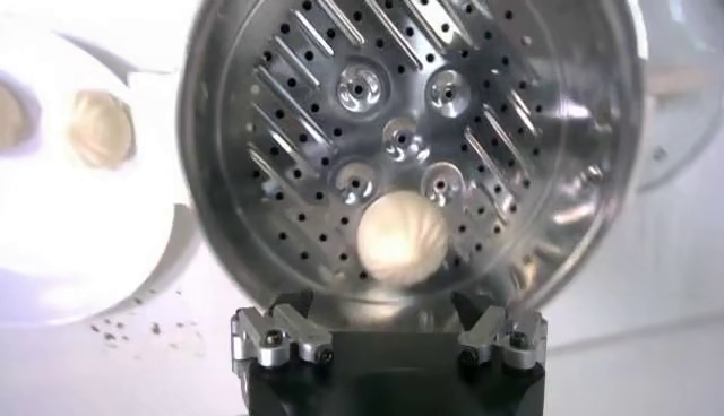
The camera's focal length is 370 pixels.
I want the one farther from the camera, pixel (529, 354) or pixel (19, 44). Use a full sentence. Between pixel (529, 354) and pixel (19, 44), the object deeper in the scene is pixel (19, 44).
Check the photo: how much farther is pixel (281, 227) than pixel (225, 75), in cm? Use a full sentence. The front-to-back separation from pixel (225, 75) back to pixel (281, 227) is 5.0 centimetres.
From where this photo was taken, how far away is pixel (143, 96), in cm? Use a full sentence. The distance from the camera to pixel (143, 96) comes out to 22.8 centimetres.
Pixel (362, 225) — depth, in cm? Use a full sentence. Pixel (362, 225) lies at roughly 30.1 centimetres from the camera.
